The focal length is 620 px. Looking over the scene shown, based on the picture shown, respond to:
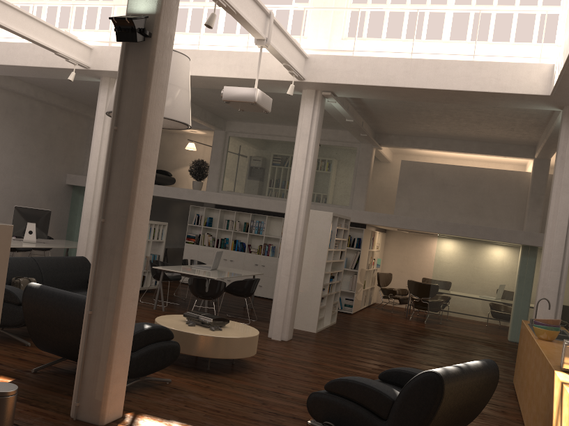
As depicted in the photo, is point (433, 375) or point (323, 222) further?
point (323, 222)

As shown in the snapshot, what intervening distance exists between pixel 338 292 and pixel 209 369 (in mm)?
6912

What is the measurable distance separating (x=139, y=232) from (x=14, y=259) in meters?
4.76

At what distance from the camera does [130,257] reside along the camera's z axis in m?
6.23

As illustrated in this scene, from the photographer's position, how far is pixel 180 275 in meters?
14.9

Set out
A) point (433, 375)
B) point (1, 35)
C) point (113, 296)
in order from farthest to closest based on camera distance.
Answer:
point (1, 35) > point (113, 296) > point (433, 375)

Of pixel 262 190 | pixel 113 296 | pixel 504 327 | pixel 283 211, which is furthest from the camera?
pixel 262 190

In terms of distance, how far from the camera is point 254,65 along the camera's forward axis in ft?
39.1

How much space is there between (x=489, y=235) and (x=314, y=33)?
288 inches

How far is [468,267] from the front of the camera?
16863 millimetres

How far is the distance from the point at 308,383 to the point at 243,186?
11.2 m

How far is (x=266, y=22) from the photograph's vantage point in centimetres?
952

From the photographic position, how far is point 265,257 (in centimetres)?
1861

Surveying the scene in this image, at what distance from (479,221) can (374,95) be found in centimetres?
736

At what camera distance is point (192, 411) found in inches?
276

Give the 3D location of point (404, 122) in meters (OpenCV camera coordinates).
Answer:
(3.08, -2.33, 16.17)

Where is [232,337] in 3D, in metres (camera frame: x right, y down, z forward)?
(-0.75, 1.80, 8.83)

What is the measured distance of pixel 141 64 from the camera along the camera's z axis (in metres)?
6.22

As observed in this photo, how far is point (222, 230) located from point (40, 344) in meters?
12.0

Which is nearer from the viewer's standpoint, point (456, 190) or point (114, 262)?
point (114, 262)

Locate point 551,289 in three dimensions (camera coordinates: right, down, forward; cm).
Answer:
(458, 131, 1077)

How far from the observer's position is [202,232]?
1932 centimetres
